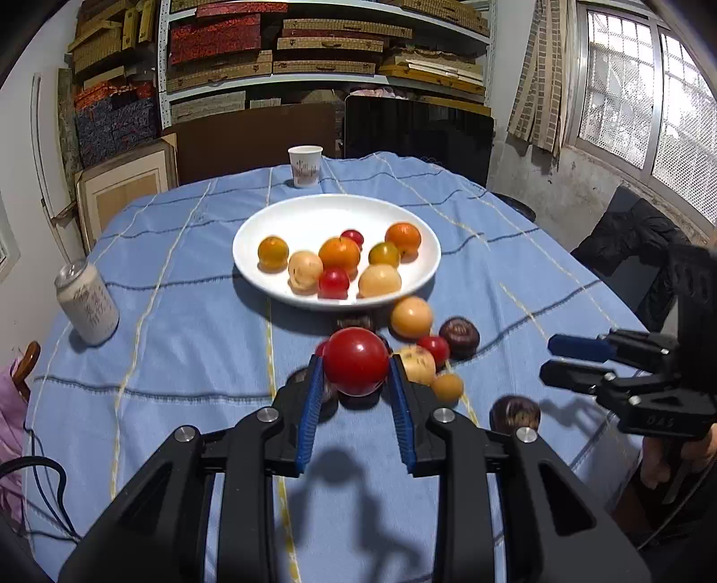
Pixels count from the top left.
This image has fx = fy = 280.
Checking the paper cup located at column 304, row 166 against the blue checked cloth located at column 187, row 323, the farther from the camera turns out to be the paper cup.
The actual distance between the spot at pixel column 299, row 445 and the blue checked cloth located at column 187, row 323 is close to 9.7 inches.
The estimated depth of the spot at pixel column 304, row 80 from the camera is 41.3 inches.
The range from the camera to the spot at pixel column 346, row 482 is 6.2 inches.
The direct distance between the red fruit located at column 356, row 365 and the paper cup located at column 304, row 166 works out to 20.0 inches.
